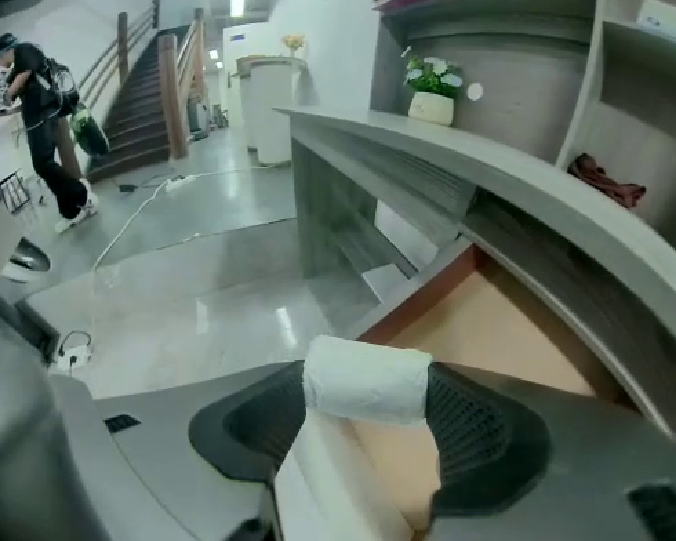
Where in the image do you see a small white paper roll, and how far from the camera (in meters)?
[345,377], 0.089 meters

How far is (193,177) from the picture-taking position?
1.213 meters

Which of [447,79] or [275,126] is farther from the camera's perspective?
[275,126]

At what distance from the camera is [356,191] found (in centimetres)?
72.7

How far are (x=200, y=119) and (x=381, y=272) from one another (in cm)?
347.1

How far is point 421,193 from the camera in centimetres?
16.4

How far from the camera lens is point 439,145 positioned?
89 millimetres

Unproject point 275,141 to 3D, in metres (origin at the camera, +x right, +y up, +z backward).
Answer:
(-0.455, 0.873, -1.282)

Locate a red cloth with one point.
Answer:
(603, 181)

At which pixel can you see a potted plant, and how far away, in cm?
[431, 94], 37.9 cm

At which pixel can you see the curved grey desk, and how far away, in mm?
[484, 171], 71 mm

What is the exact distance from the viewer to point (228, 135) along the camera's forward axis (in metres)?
2.546

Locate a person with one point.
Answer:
(36,130)

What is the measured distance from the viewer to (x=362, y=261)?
2.190 ft

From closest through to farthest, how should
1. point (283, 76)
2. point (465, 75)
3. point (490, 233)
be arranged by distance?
point (490, 233)
point (465, 75)
point (283, 76)

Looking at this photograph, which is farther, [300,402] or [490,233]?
[490,233]

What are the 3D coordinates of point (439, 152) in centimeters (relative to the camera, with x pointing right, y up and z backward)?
(5.2, 6.2, -9.1)

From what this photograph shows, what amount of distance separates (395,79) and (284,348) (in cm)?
98.9

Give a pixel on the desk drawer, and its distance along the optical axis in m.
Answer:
(519, 330), 0.128 m

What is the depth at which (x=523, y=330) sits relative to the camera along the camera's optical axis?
4.94 inches

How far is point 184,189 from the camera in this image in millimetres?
1073

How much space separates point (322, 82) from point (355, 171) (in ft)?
4.325

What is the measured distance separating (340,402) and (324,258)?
0.837 metres
